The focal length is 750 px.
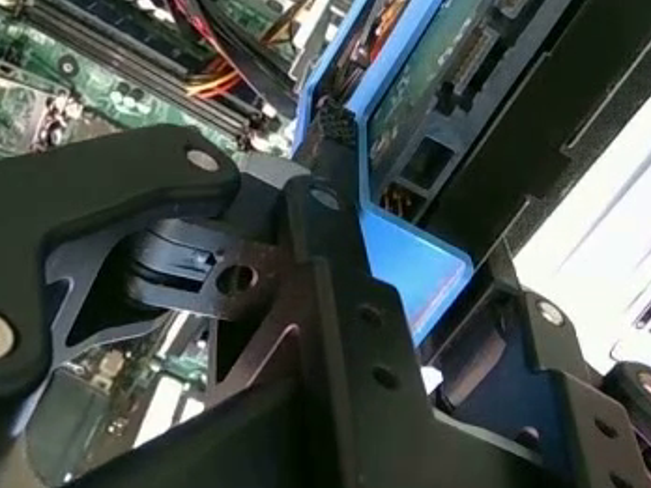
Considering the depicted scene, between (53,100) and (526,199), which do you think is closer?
(526,199)

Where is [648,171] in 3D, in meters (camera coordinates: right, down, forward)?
(0.186, -0.042, 0.425)

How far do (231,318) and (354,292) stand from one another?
0.026 metres

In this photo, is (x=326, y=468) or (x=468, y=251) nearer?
(x=326, y=468)

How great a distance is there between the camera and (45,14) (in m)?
0.381

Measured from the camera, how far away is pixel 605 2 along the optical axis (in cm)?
12.0

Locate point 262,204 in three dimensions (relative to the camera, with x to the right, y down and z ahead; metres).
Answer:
(-0.010, -0.006, 0.118)

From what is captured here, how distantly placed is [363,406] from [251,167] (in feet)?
0.197

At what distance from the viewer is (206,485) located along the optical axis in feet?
0.218

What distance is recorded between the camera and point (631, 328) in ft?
1.535

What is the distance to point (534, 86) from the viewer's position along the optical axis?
0.420 feet

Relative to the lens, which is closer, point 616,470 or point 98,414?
point 616,470

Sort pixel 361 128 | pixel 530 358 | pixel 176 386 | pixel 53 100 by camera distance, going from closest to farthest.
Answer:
pixel 530 358
pixel 361 128
pixel 53 100
pixel 176 386

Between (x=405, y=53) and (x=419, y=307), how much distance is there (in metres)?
0.053

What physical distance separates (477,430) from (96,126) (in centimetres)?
37.1

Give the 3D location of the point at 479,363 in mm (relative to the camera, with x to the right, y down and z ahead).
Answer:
(26, 20, 124)

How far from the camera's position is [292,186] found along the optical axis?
121 mm

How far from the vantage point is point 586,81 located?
0.125 metres

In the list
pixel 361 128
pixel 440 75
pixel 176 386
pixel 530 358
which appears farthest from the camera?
pixel 176 386

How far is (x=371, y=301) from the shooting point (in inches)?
3.69

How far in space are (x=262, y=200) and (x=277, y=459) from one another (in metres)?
0.055

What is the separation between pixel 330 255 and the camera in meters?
0.101
